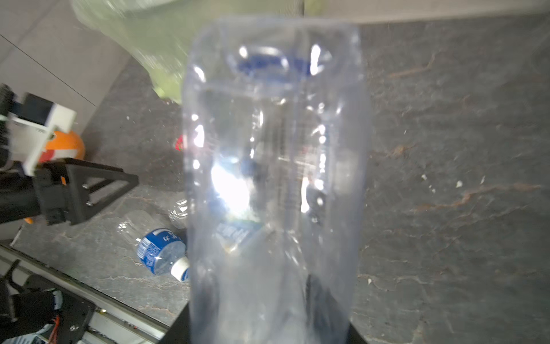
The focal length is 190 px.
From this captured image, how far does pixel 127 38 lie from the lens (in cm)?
20.1

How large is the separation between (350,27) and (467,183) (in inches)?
16.93

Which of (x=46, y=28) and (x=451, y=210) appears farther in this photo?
(x=46, y=28)

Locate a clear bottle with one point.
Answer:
[274,149]

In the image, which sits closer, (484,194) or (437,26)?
(484,194)

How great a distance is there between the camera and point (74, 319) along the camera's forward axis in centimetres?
36.4

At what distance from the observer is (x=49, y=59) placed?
0.535 metres

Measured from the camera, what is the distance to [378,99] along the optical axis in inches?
16.17

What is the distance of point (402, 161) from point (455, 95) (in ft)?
0.570

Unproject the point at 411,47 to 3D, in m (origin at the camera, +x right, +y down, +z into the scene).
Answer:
(0.338, -0.268, 0.443)

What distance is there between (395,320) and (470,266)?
0.431 feet

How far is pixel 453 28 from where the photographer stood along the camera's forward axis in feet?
1.435

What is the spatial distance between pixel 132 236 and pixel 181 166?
0.556 ft

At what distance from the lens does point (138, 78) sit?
0.624 m

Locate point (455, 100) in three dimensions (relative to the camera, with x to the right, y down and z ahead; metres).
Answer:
(0.369, -0.130, 0.373)

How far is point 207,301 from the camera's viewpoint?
7.5 centimetres

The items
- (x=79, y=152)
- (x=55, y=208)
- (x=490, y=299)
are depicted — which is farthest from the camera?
(x=79, y=152)

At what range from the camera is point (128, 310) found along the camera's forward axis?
35.6 centimetres
